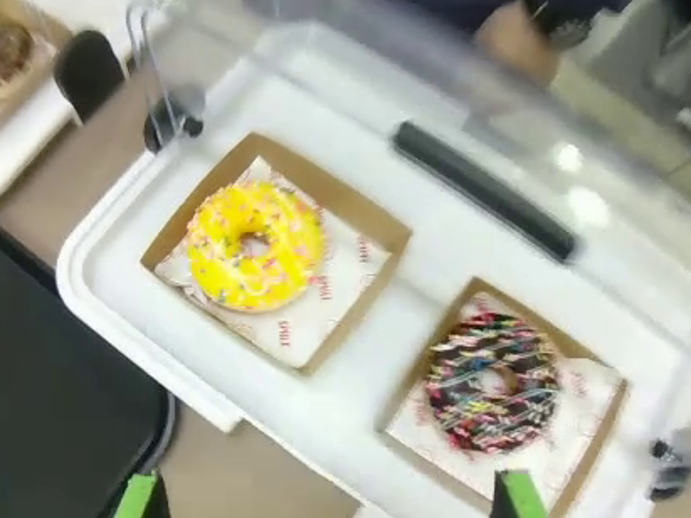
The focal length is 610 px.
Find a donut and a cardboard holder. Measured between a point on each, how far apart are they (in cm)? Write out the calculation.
Donut: pixel (256, 239), depth: about 42.3 cm
Cardboard holder: pixel (337, 197), depth: about 42.9 cm
Offset across the image: about 6.5 cm
Depth offset = 42.9 - 42.3 = 0.6 cm
Total distance = sqrt(offset across the image^2 + depth offset^2) = sqrt(6.5^2 + 0.6^2) = 6.5 cm
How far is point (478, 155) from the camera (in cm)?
24.4
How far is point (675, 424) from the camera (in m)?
0.39
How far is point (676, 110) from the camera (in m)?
1.57
